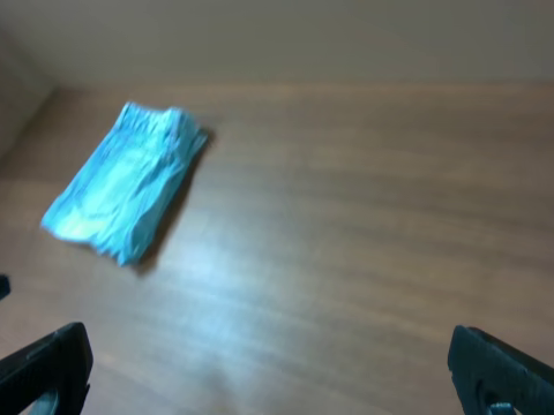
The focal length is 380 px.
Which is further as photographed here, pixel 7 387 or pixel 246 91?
pixel 246 91

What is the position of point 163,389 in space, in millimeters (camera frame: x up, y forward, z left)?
(-224, 460, 140)

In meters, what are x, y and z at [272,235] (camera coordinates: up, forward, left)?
(-0.039, 0.523, 0.006)

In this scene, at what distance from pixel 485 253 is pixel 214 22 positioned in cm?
52.2

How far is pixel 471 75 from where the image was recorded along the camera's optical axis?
0.540 m

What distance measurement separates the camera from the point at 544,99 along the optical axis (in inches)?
19.72

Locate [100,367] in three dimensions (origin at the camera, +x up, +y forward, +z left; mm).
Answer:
(-215, 501, 236)

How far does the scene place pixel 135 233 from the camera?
1.807 feet

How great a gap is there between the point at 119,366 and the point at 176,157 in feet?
1.050

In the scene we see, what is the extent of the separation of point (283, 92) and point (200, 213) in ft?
0.868

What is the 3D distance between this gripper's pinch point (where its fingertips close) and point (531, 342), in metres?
0.387

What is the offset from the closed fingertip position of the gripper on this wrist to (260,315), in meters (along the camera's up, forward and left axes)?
(-0.101, 0.375, 0.021)

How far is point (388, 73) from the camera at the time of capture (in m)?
0.585

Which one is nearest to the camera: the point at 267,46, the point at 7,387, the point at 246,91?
the point at 7,387

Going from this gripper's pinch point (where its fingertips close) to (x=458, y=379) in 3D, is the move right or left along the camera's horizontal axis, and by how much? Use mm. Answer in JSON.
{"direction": "right", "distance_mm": 45}

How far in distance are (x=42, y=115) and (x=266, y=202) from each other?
0.678 meters

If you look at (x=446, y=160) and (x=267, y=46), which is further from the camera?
(x=267, y=46)

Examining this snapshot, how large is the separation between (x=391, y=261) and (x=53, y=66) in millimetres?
869

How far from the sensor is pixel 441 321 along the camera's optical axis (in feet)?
1.325

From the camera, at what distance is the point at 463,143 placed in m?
0.506

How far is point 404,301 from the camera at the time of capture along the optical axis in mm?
426

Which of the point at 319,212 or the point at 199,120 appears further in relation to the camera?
the point at 199,120

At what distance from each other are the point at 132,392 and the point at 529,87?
0.671 metres

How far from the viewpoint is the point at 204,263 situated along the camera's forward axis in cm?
53.5

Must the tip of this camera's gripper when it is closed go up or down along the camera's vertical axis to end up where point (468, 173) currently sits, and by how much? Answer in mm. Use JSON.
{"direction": "up", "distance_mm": 79}

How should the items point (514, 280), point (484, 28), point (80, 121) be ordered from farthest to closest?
point (80, 121) → point (484, 28) → point (514, 280)

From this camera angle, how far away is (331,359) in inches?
16.46
